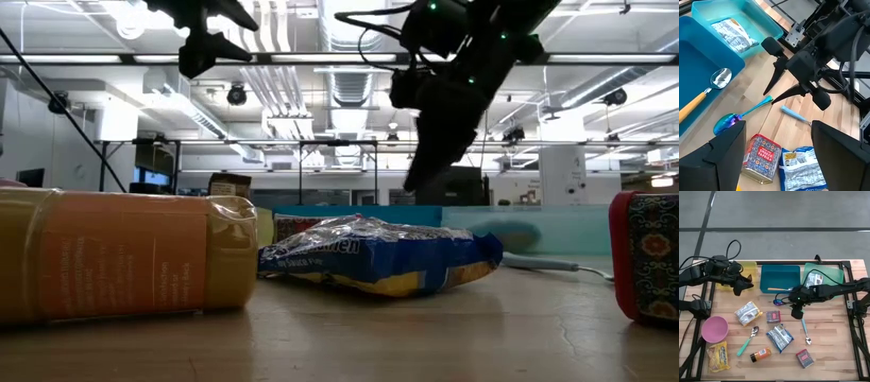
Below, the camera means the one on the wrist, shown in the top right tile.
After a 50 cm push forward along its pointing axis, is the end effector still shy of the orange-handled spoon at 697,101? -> No
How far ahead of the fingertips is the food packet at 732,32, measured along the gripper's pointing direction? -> 43.0 cm
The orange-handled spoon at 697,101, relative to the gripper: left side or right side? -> Left
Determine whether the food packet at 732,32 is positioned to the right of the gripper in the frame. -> No
